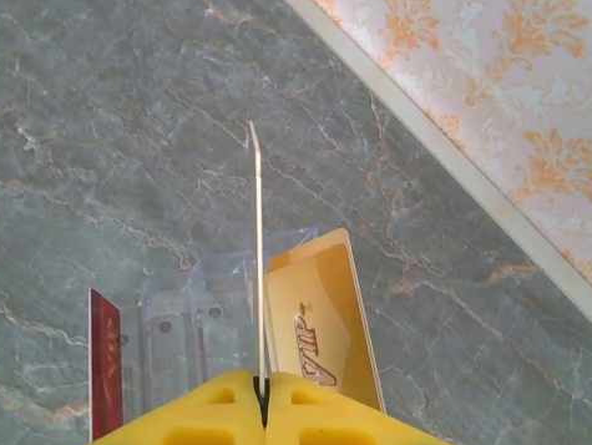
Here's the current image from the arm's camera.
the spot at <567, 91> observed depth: 287 millimetres
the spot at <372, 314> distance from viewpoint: 296 millimetres
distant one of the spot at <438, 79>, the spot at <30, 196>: The spot at <438, 79>
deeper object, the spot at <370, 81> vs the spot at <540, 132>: The spot at <370, 81>
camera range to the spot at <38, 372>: 248 millimetres
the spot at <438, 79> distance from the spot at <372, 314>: 177 millimetres
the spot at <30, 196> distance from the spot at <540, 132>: 318 millimetres
